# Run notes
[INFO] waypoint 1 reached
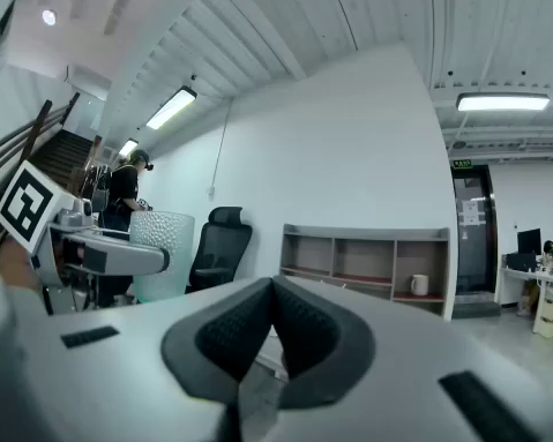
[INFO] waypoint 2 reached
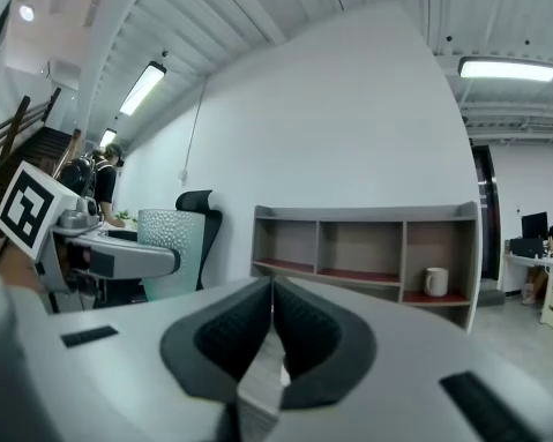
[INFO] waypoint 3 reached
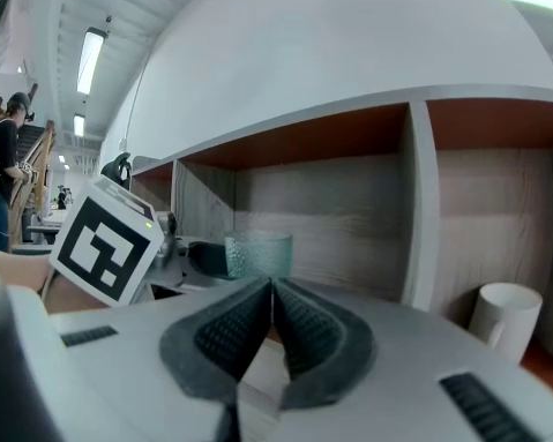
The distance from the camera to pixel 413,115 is 0.09 m.
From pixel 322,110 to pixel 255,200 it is 0.23 m.
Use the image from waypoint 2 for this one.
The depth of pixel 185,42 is 1.01 m.
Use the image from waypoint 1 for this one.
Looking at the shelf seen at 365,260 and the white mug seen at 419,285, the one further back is the shelf.
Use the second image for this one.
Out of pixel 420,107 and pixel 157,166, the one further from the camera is pixel 157,166.
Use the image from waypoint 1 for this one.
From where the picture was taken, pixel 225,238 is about 1.32 m away.
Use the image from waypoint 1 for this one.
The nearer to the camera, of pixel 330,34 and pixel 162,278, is pixel 162,278.
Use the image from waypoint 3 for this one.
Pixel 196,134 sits 0.43 m from the camera.
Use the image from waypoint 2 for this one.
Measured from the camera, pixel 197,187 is 1.29 m away.
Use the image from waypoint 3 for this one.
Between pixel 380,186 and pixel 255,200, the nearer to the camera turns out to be pixel 380,186.
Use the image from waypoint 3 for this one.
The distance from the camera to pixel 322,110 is 0.12 m.
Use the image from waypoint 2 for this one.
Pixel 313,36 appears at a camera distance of 0.81 m.
